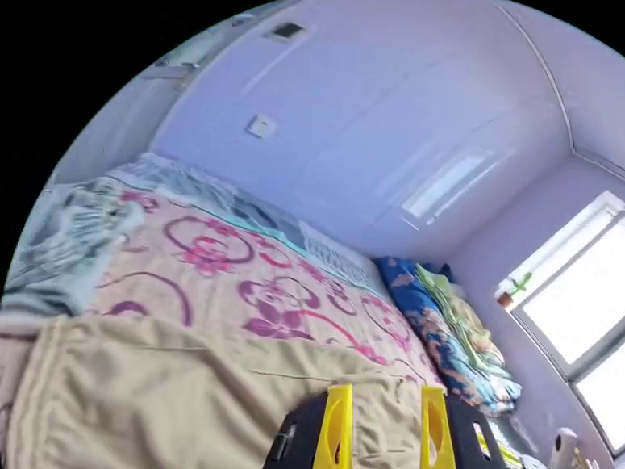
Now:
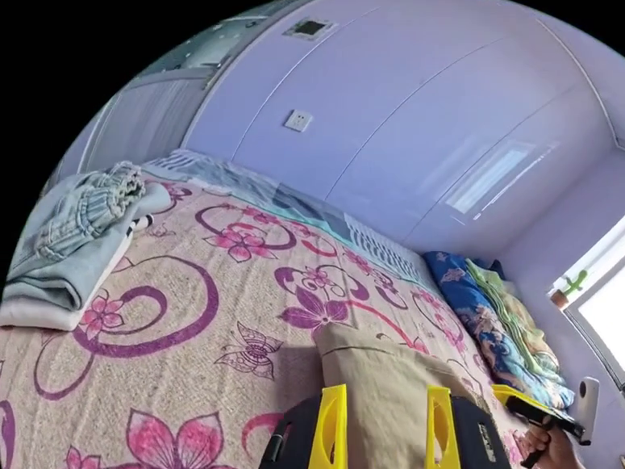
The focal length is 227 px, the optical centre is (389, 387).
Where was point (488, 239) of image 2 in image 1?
[438, 244]
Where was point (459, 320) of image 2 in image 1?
[407, 322]
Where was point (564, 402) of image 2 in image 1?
[509, 395]
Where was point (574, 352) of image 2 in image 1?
[519, 348]
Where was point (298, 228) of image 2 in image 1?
[256, 239]
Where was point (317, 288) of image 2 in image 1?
[274, 300]
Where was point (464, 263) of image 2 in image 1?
[413, 268]
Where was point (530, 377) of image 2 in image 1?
[474, 373]
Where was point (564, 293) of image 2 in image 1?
[509, 294]
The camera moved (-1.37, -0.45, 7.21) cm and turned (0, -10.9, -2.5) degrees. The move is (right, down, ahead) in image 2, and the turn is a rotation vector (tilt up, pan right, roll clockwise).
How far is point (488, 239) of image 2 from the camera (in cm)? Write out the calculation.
In image 1: (438, 244)
Lens distortion: too large to triangulate
Estimated depth ≈ 146.7 cm
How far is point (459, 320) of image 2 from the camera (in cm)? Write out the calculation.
In image 1: (407, 322)
Lens distortion: small
With the camera's turn undone = (407, 322) rotated by (0, 10.9, 2.5) degrees = (455, 322)
Parallax in x = 455 − 459 = -4 px, too small to triangulate
Estimated depth ≈ 104.7 cm
